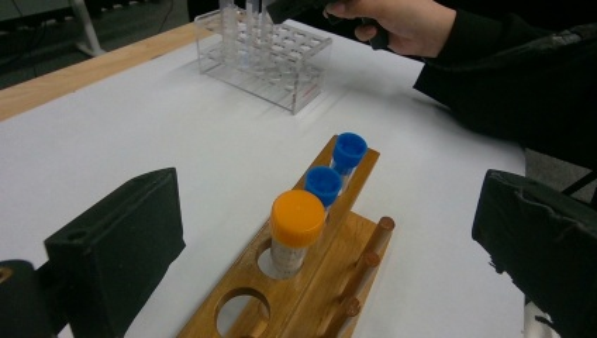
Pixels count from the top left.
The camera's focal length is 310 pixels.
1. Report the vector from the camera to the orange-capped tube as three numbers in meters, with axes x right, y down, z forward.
(0.000, 0.018, 0.116)
